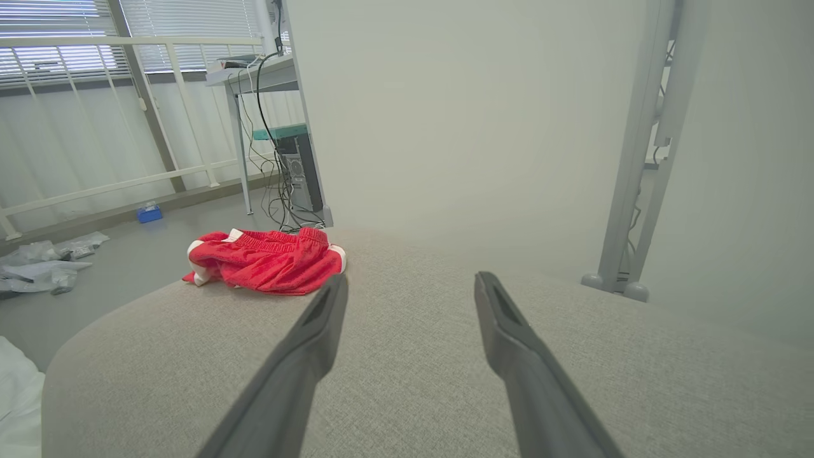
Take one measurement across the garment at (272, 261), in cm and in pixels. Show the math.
Physical span ≈ 20.0 cm
Edges: (189, 261), (346, 261)
Span in pixels = 346 - 189 = 157 px
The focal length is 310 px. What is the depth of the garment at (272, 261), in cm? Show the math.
Distance from the camera = focal length · physical span / span in pixels = 310 · 20.0 / 157 = 39.5 cm
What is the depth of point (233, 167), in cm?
212.3
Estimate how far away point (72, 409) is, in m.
0.268
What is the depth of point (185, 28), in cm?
176.1
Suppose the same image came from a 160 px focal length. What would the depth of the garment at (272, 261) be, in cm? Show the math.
Distance from the camera = focal length · physical span / span in pixels = 160 · 20.0 / 157 = 20.4 cm
